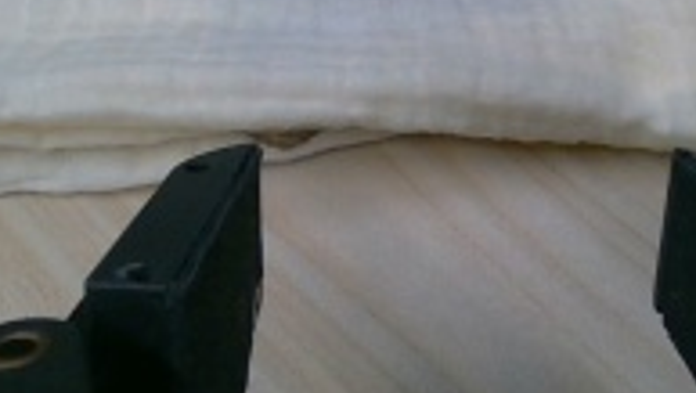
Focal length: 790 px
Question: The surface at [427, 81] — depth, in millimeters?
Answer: Around 153 millimeters

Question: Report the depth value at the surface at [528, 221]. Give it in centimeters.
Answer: Around 14.6 centimeters

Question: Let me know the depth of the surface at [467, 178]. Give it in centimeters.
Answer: Around 15.2 centimeters

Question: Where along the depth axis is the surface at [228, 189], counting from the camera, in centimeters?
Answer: Around 8.7 centimeters

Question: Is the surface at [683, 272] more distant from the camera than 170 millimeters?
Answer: No

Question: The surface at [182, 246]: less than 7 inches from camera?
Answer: Yes

